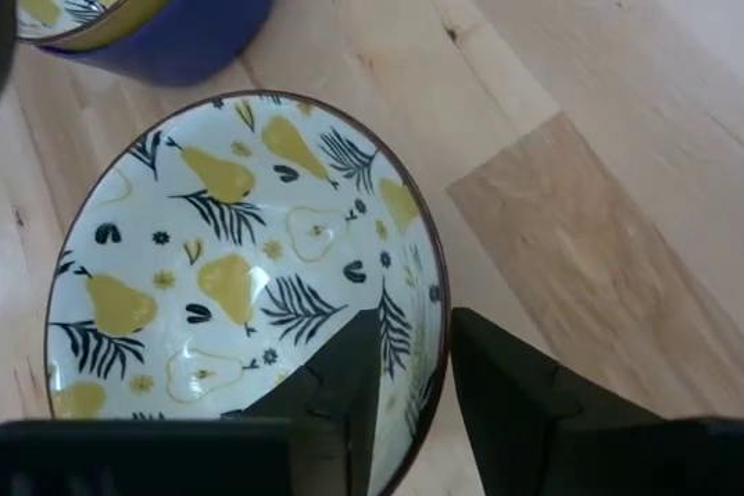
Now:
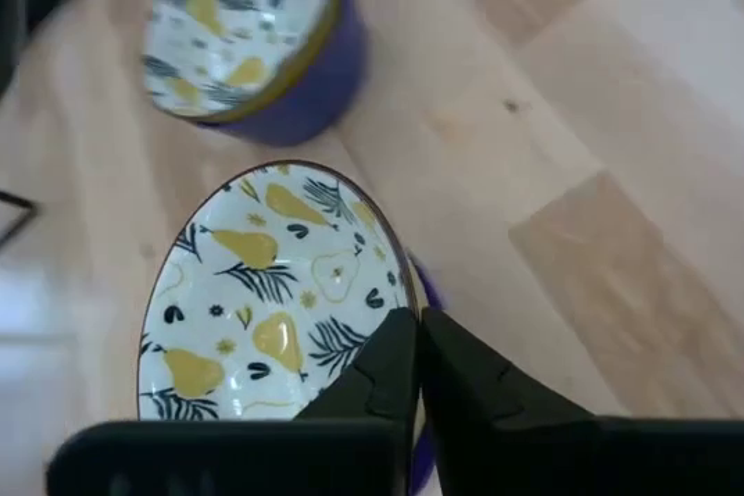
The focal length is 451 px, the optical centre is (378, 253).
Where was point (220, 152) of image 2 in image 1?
[105, 93]
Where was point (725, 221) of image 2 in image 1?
[700, 175]
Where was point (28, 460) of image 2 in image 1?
out of view
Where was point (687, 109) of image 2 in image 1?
[661, 37]
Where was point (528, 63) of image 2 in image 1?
out of view
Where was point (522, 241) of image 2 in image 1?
[464, 200]
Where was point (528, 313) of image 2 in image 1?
[469, 287]
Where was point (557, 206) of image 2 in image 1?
[505, 157]
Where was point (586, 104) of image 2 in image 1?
[542, 31]
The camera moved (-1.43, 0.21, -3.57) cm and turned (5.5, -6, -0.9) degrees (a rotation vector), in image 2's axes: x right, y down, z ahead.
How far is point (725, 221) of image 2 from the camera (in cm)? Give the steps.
Same point in image 1: (700, 175)
Lens distortion: small
Corrected for the turn = (700, 175) rotated by (-5.5, 6, 0.9) degrees = (774, 220)
Parallax in x = 774 − 725 = 49 px
Pixels from centre = 774 − 378 = 396 px
Depth = (focal length × move right − pixels from centre × move ahead) / parallax = (451 × (-1.43) − 396 × (-3.57)) / 49 = (-644.93 − (-1413.72)) / 49 = 768.79 / 49 = 15.7 cm
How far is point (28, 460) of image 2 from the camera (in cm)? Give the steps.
Same point in image 1: out of view, so can't triangulate
Depth by eye ≈ 28.7 cm
